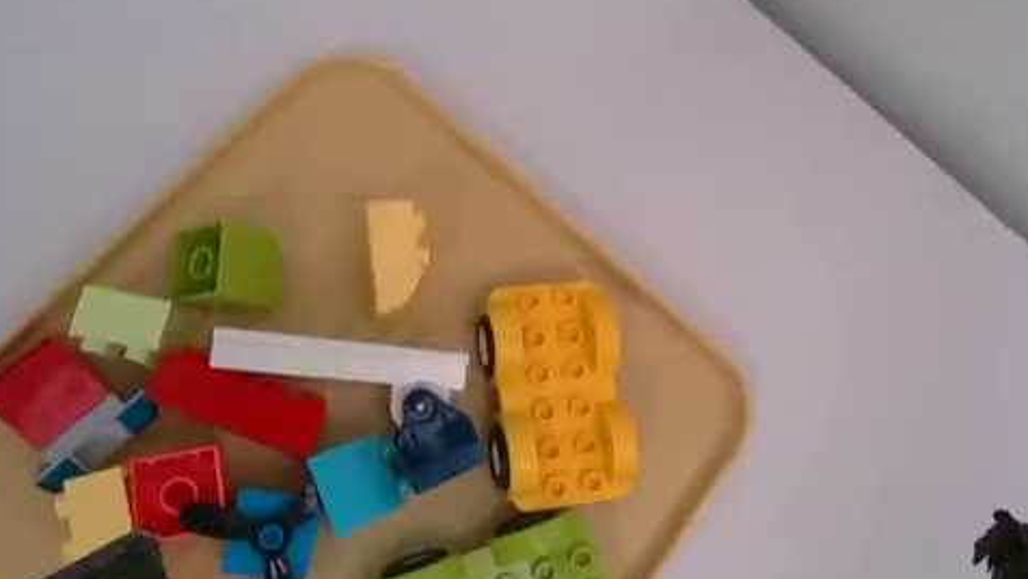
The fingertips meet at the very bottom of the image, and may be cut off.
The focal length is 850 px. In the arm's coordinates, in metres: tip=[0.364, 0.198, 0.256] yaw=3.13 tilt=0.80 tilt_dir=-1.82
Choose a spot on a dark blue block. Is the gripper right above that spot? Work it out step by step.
Dark blue block: pixel (437, 437)
Where the gripper would land: (426, 556)
Offset right in the image ≈ 0.001 m
Offset up in the image ≈ 0.045 m
Image right, in the arm's axes = (cos(yaw), sin(yaw)) = (cos(3.13), sin(3.13)) = (-1.000, 0.012)
Image up, in the arm's axes = (-sin(yaw), cos(yaw)) = (-0.012, -1.000)
Move = offset right × image right + offset up × image up = 0.001 × (-1.000, 0.012) + 0.045 × (-0.012, -1.000) = (-0.002, -0.045) m
Goal = tip + move = (0.364, 0.198) + (-0.002, -0.045) = (0.362, 0.153) m
Distance to move = √((-0.002)² + (-0.045)²) = 0.045 m
Lined up (within 0.02 m)? 0.045 ≥ 0.02, so no
